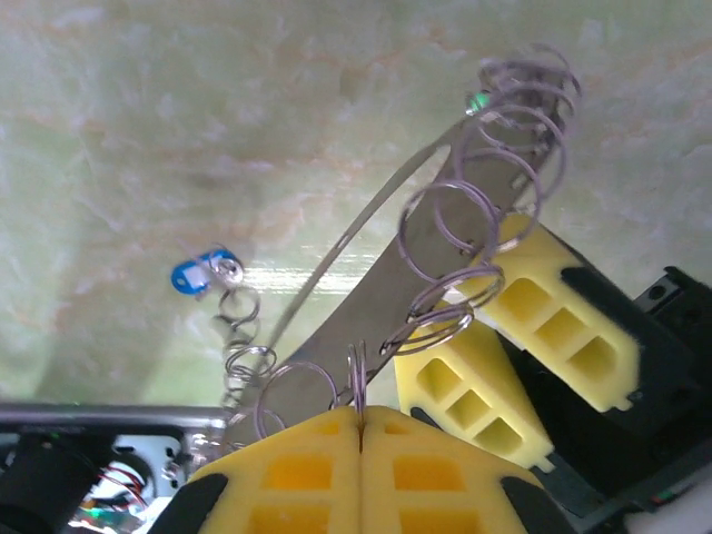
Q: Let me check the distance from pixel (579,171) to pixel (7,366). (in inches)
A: 17.0 inches or so.
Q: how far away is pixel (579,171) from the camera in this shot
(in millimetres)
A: Maybe 283 millimetres.
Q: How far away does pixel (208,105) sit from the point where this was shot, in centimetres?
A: Close to 26.0 centimetres.
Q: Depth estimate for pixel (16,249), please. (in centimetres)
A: About 29.1 centimetres from the camera.
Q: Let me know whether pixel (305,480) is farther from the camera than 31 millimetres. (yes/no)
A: Yes.
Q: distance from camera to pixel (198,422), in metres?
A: About 0.351 metres from the camera.
